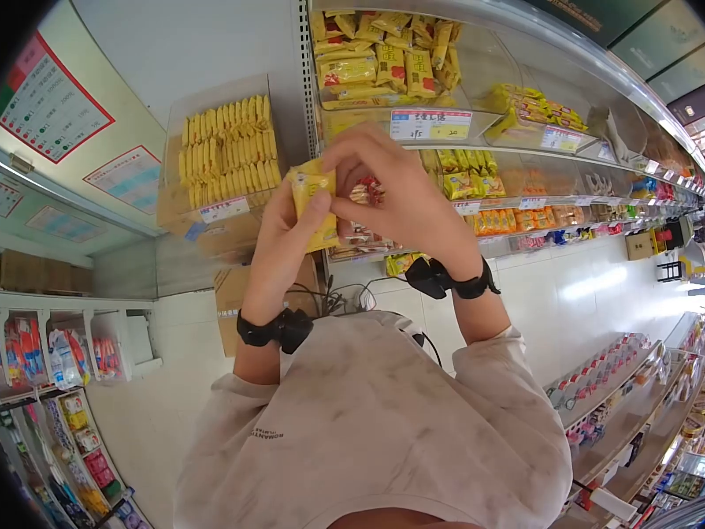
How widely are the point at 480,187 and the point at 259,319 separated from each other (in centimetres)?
58.1

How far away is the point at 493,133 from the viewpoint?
0.352 metres

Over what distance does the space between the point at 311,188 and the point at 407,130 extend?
0.137 meters

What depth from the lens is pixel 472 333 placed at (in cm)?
35.5

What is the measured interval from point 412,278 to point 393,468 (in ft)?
0.685

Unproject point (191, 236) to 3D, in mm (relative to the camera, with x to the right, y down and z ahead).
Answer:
(-491, -88, 719)

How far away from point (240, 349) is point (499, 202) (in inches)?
27.72

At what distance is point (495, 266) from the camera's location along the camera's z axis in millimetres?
1606

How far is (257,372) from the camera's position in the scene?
13.77 inches

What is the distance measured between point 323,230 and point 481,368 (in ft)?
0.836

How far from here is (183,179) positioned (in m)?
0.497

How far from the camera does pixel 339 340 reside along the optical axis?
1.470 feet

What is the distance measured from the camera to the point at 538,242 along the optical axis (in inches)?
47.95

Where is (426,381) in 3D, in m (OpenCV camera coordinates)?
(0.091, 0.147, 0.309)

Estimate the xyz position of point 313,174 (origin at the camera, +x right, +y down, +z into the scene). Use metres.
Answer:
(-0.037, -0.083, 0.241)

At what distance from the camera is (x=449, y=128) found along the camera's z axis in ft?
0.939

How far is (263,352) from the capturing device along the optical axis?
0.343m

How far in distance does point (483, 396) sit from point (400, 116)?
1.127 feet
